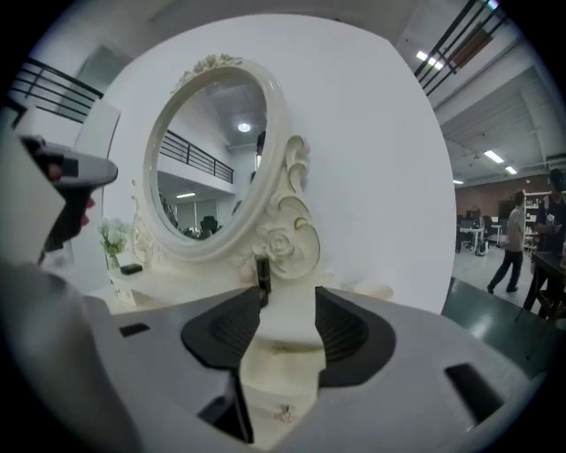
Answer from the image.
Give me the range from the camera to the point at (199, 249). -> Close to 12 inches.
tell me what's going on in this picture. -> a gripper with black fingers is in front of an ornate cream vanity with a mirror, with people standing in an office-like space off to the right.
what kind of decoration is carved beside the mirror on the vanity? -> it has carved scrolls and a rose-like flower.
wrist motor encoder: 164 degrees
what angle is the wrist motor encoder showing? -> it's showing 164 degrees.
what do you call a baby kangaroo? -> a baby kangaroo is called a joey.
What distance separates the point at (273, 206) from the camera? -> The depth is 11 inches.
What is the depth value of the point at (263, 270)? -> Roughly 10 inches.
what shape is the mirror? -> the mirror is oval.
What's the distance from my viewpoint to the point at (221, 244)? -> 12 inches or so.
